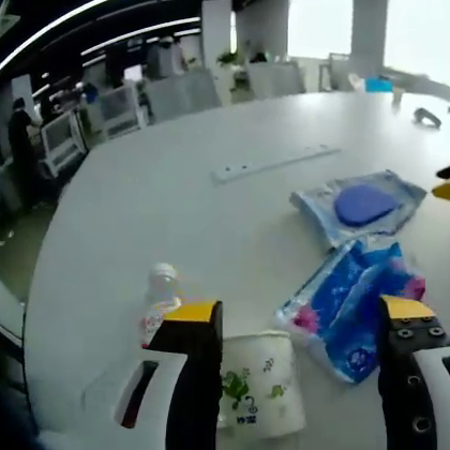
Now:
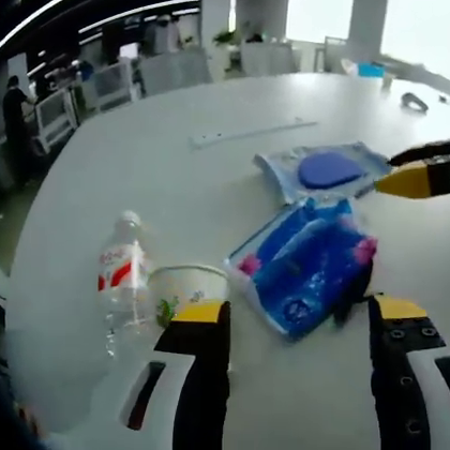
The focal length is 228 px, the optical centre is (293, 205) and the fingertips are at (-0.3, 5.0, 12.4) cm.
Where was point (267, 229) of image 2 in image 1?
[317, 277]
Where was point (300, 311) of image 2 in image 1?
[362, 358]
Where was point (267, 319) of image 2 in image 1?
[334, 371]
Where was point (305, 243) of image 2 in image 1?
[364, 294]
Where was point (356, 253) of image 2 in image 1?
[407, 294]
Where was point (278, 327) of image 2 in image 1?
[344, 377]
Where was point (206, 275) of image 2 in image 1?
[272, 341]
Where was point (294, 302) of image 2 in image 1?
[355, 351]
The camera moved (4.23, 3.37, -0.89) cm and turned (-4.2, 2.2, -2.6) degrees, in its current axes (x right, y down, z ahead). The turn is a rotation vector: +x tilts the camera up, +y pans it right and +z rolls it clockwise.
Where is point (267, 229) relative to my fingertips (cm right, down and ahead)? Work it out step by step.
Match in image 1: (317, 277)
Lens distortion: small
Corrected for the turn = (317, 277) rotated by (4.2, -2.2, 2.6) degrees = (305, 260)
Disparity in x = 305 - 267 = 38 px
Pixels from centre = 305 - 293 = 12 px
Depth = (focal length × move right - pixels from centre × move ahead) / disparity = (228 × 4.23 - 12 × (-0.89)) / 38 = (964.44 - (-10.68)) / 38 = 975.12 / 38 = 25.7 cm
Right of the camera = (x - centre x) × depth / focal length = (267 - 293) × 25.7 / 228 = -2.9 cm
Down from the camera = (y - centre y) × depth / focal length = (229 - 205) × 25.7 / 228 = 2.7 cm
From the fingertips = (right, down, depth) - fingertips = (-2.9, 2.7, 25.7) - (-0.3, 5.0, 12.4) = (-2.6, -2.3, 13.3) cm
Between the fingers? no
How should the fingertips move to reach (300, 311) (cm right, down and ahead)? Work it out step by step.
Match in image 1: (362, 358)
Lens distortion: too large to triangulate
Depth by eye ≈ 17.9 cm
Right of the camera ≈ 0.6 cm
Down from the camera ≈ 9.0 cm
From the fingertips = (right, down, depth) - fingertips = (0.6, 9.0, 17.9) - (-0.3, 5.0, 12.4) = (0.9, 4.0, 5.5) cm
Between the fingers? no
